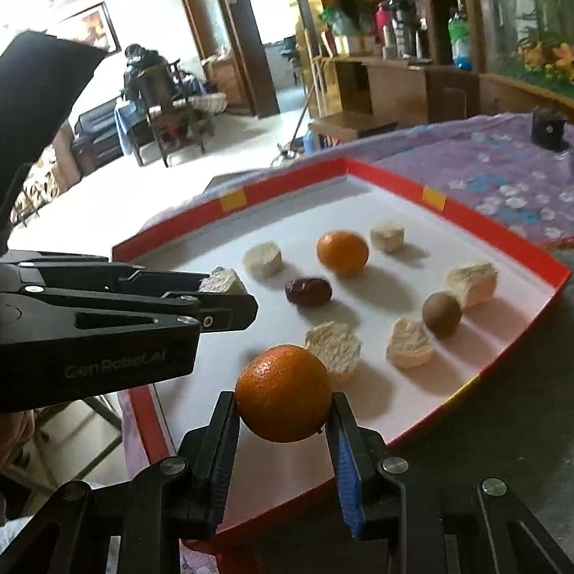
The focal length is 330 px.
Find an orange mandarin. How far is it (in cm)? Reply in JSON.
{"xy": [284, 394], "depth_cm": 10.1}
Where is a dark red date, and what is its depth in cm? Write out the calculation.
Location: (309, 291)
Endpoints: (284, 292), (332, 292)
Apparent size = 332 - 284 = 48 px
True size: about 2.9 cm
Depth = focal length * true size / apparent size = 330 * 2.9 / 48 = 19.9 cm
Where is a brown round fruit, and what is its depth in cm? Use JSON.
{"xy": [442, 315], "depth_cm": 16.4}
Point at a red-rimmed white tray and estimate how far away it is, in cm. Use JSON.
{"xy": [560, 272], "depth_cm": 16.1}
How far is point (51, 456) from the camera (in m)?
1.014
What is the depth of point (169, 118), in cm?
251.5
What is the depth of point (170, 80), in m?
2.308
